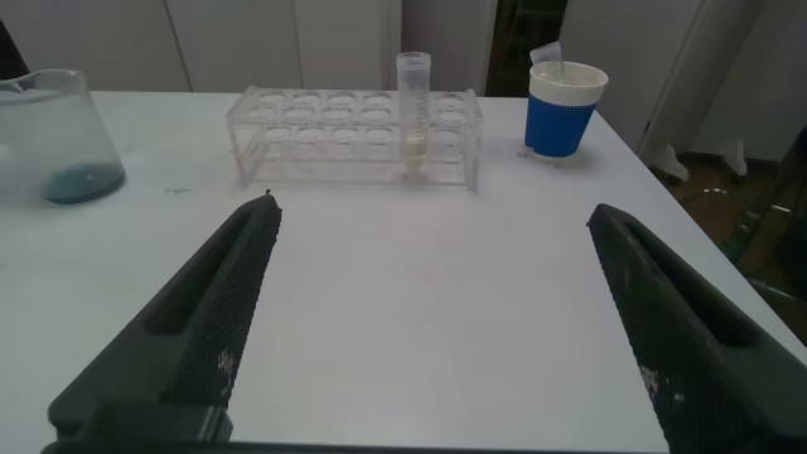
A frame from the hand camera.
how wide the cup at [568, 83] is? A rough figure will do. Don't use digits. Six centimetres
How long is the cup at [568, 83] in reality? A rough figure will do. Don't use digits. Ten centimetres
